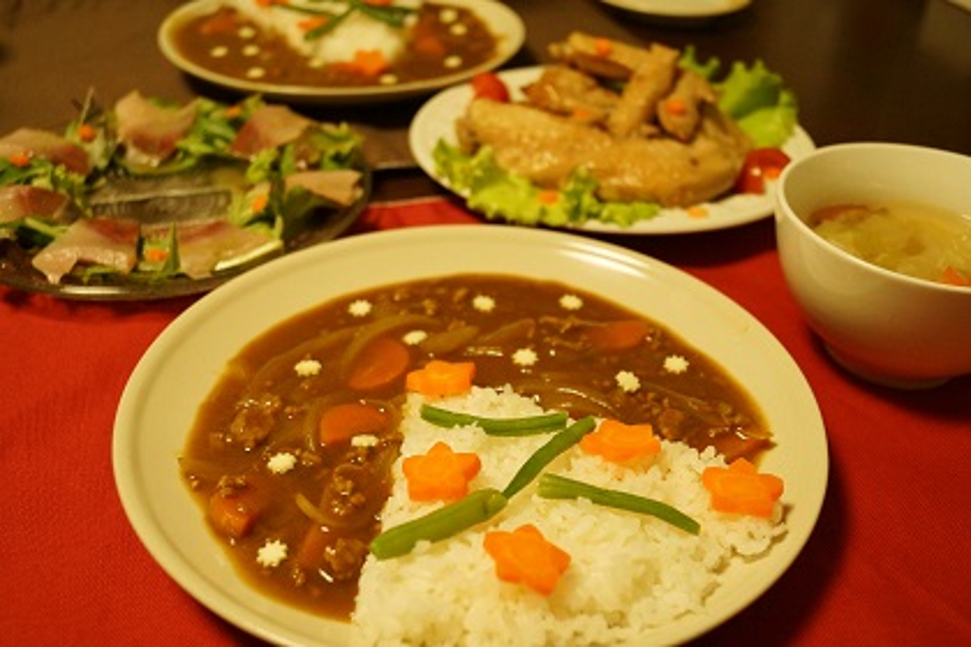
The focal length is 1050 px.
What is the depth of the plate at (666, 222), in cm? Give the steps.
Edge pixels: (413, 115), (774, 197)
True size ≈ 21.7 cm
Size in pixels = √((774 - 413)² + (197 - 115)²) = 370 px
Depth = focal length × true size / size in pixels = 1050 × 21.7 / 370 = 61.6 cm
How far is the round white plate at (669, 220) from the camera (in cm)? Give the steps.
Edge pixels: (413, 115), (774, 197)
True size ≈ 21.7 cm
Size in pixels = √((774 - 413)² + (197 - 115)²) = 370 px
Depth = focal length × true size / size in pixels = 1050 × 21.7 / 370 = 61.6 cm
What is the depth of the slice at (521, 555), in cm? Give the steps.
Edge pixels: (487, 533), (560, 580)
True size ≈ 2.6 cm
Size in pixels = √((560 - 487)² + (580 - 533)²) = 87 px
Depth = focal length × true size / size in pixels = 1050 × 2.6 / 87 = 31.4 cm
